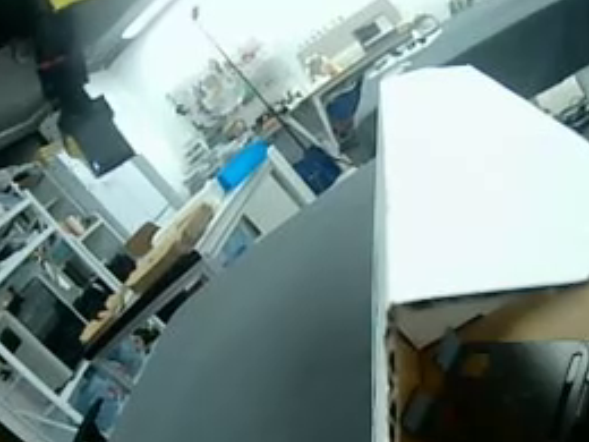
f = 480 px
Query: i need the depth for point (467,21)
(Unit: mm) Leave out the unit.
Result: 1496
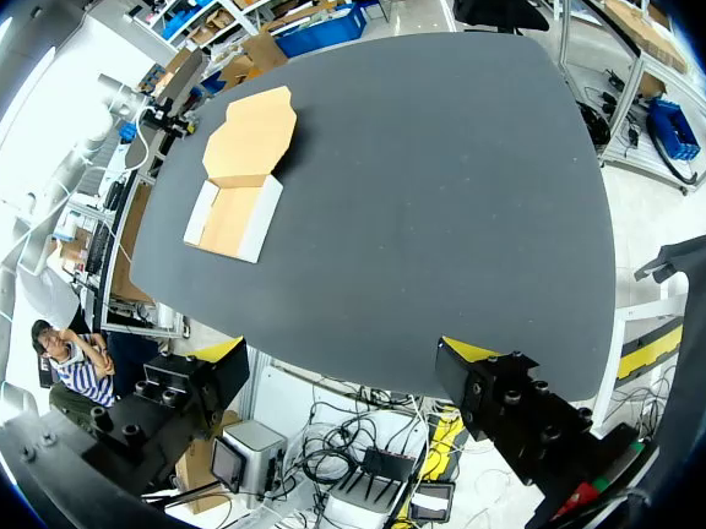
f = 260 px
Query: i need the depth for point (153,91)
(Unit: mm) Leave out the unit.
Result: 1558
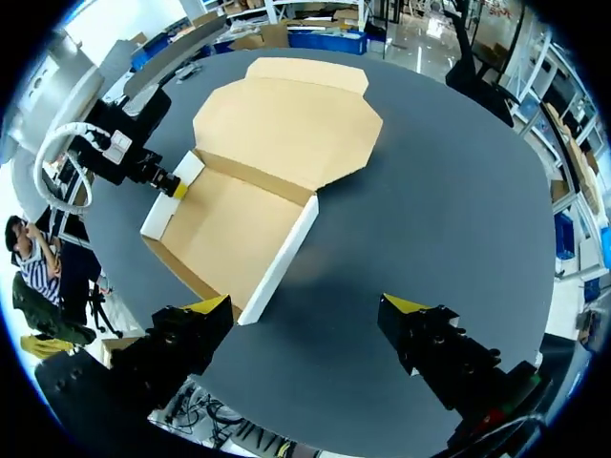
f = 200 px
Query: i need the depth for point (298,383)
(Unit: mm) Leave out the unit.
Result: 170
